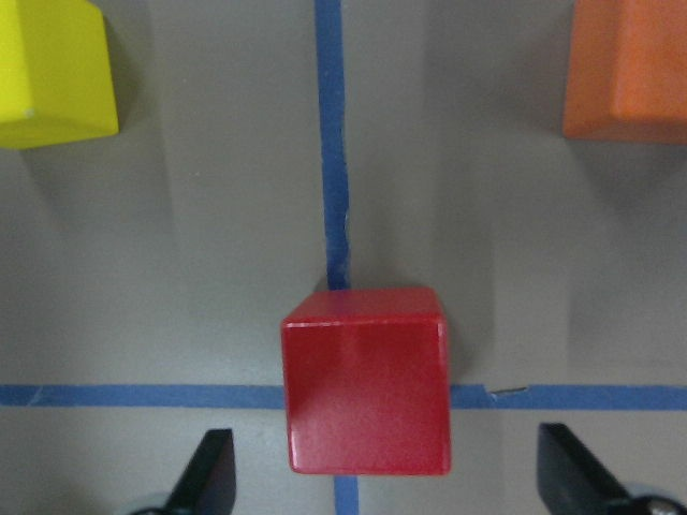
Please say distance from gripper finger tip until the red block at pixel (366,369). Use inches. Digits only.
Answer: 1.1
